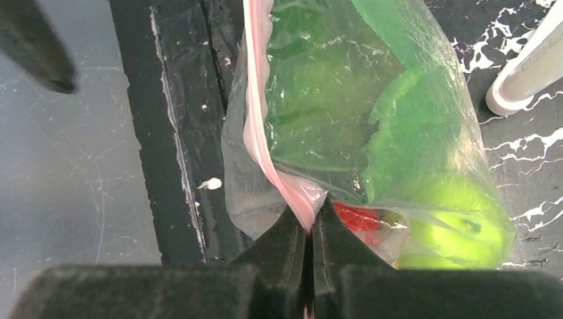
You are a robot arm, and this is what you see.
**between the spot at pixel column 5, row 65 and the spot at pixel column 132, row 237 which is further from camera**
the spot at pixel column 5, row 65

**between the spot at pixel column 191, row 196 and the spot at pixel column 51, row 136 which is further from camera**
the spot at pixel column 51, row 136

**How far back from the lens is the spot at pixel column 89, row 59 (cm)? A rough figure will do.**
52 cm

**Taking depth into account, what's the distance between the spot at pixel column 5, row 65 and the spot at pixel column 89, row 59 (cm)? A rough figure will do.**
14 cm

**Give the depth of the spot at pixel column 154, row 61 relative to the camera. (in cm) A rough figure will do.**
49 cm

**Taking 22 cm as the threshold, is the spot at pixel column 71, row 113 beyond it from the camera? Yes or no?**
yes

**what's the real distance the spot at pixel column 51, row 136 to the spot at pixel column 191, row 196
(in cm) A rough figure will do.**
22 cm

